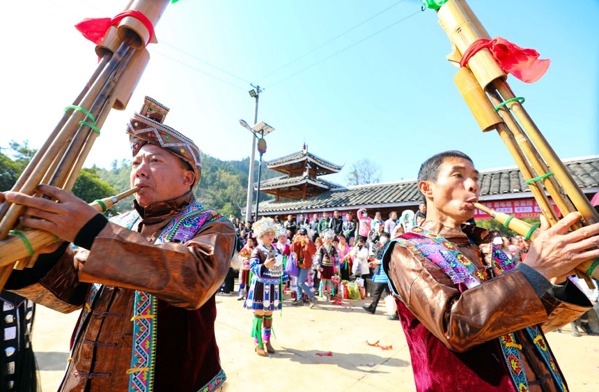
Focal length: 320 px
Input: i need the depth for the brown leather sleeve located at <466, 305>
(in meters) No need to be exact. Return JSON.
Output: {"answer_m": 0.83}
Input: Estimate how far from the lens the bamboo lusheng pipe located at <503, 131> is. (in meters) No need to be exact. Return JSON.
Output: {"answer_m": 1.07}
Input: how wide would u say the brown leather sleeve located at <466, 305> is
(in meters) No need to be exact. Return JSON.
Output: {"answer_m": 0.16}
